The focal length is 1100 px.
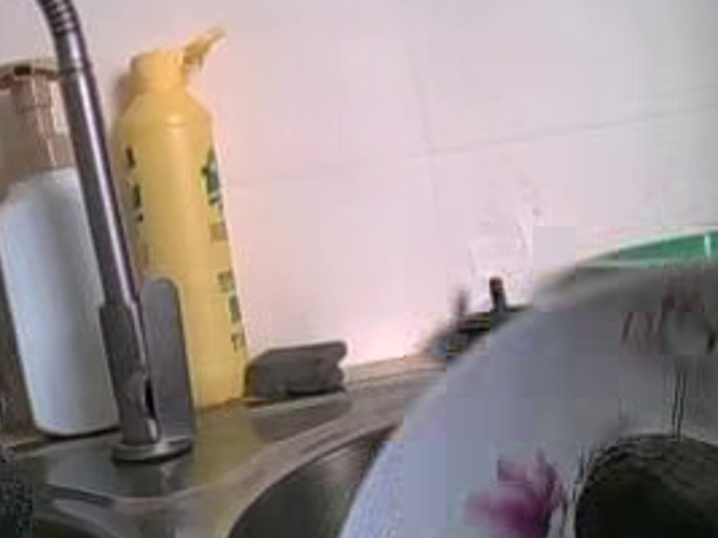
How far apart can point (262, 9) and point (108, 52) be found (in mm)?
89

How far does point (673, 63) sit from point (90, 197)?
0.366 m

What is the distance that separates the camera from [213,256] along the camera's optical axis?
1.912 feet

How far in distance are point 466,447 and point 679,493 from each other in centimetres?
23.5

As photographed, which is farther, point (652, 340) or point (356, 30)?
point (356, 30)

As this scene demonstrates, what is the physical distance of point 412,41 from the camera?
0.643 meters

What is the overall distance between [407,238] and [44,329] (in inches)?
8.62

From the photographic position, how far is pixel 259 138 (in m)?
0.626

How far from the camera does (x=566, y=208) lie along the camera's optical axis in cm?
66.8

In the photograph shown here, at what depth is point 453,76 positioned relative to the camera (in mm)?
649

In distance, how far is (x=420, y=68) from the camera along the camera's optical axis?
25.41 inches

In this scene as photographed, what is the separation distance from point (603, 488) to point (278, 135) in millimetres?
540

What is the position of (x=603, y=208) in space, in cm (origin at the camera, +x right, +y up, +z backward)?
(14.3, 3.5, -67.2)

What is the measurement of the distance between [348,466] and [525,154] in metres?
0.246

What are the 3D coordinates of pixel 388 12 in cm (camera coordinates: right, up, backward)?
(1.5, 14.5, -64.0)

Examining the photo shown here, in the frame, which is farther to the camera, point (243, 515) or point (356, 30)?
point (356, 30)

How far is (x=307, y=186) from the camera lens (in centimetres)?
63.4

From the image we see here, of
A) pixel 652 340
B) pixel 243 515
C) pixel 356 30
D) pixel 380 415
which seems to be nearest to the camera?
pixel 652 340

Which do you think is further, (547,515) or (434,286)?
(434,286)

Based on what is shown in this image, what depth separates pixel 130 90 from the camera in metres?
0.590

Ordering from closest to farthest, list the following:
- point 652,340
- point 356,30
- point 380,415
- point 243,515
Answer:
point 652,340, point 243,515, point 380,415, point 356,30

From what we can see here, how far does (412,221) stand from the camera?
2.127 feet

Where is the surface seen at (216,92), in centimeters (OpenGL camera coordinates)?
(-8.1, 9.9, -61.9)
